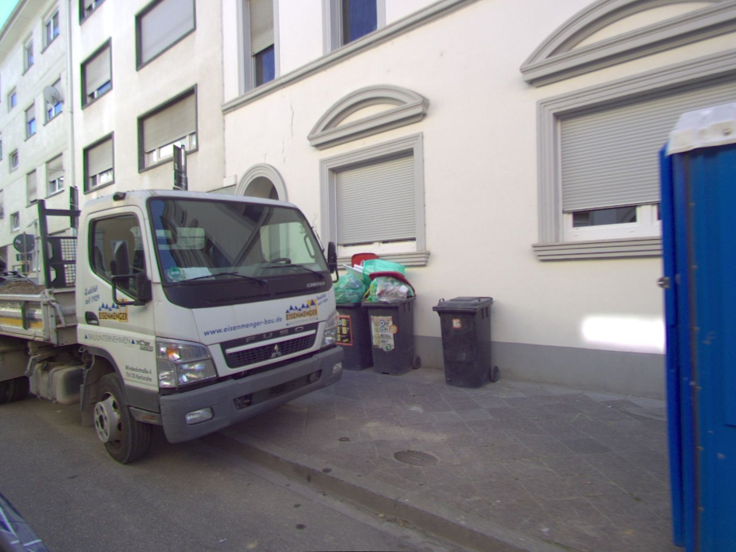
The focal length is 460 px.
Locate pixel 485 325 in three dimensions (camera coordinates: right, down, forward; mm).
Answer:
(1388, 575, 5464)

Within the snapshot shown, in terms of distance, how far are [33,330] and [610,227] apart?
6.11 metres

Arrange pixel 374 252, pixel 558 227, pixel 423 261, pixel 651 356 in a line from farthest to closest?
pixel 374 252
pixel 423 261
pixel 558 227
pixel 651 356

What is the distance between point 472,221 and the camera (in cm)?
611

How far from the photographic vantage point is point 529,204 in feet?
18.5

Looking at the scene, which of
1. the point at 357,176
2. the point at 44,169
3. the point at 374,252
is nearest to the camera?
the point at 374,252

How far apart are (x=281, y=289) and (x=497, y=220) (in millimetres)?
3199

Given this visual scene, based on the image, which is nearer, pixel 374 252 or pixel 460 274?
pixel 460 274

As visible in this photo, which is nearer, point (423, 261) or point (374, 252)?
point (423, 261)

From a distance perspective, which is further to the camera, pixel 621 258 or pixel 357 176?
pixel 357 176

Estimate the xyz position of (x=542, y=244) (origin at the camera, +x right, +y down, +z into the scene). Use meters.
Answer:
(2.06, -0.36, 5.45)

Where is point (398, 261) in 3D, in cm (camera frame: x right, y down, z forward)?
(44, -22, 679)

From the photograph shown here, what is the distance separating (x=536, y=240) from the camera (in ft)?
18.4

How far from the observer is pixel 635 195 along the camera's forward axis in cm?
509

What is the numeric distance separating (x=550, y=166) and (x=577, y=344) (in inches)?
80.5

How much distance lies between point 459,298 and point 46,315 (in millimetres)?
4515

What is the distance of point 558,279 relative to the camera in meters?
5.44

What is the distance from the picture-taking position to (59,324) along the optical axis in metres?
4.32

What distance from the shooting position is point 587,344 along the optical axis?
17.1ft

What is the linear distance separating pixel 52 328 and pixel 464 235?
4787 millimetres

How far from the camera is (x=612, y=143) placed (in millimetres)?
5252

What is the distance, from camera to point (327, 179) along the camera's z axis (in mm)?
7905

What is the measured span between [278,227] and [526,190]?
10.5ft
